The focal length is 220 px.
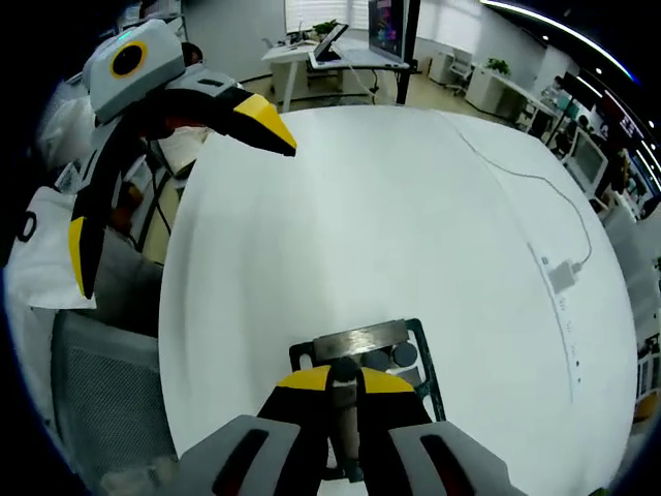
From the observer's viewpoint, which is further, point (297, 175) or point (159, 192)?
point (159, 192)

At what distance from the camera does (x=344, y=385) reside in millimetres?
150

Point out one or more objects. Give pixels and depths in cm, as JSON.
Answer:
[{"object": "vise", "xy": [356, 339], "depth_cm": 16.9}]

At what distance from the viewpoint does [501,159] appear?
1.229ft

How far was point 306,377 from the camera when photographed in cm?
9.4

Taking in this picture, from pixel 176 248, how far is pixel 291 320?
0.687ft

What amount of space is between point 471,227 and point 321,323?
0.24 meters

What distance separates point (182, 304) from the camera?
0.22m

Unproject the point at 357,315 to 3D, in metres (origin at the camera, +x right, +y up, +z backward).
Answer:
(0.018, -0.053, -0.221)

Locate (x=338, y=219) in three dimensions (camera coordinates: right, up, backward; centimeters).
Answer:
(-0.3, 5.6, -27.5)

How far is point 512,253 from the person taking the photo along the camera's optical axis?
0.26 metres

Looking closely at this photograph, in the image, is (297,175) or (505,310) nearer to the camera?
(505,310)

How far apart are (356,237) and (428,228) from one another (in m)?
0.10

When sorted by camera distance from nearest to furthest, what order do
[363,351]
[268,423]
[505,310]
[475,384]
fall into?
[268,423] → [363,351] → [475,384] → [505,310]

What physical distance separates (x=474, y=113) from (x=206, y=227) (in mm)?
3643

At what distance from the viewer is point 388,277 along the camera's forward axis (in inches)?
9.48

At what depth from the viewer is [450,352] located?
202 millimetres

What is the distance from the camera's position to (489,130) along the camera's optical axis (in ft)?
1.46
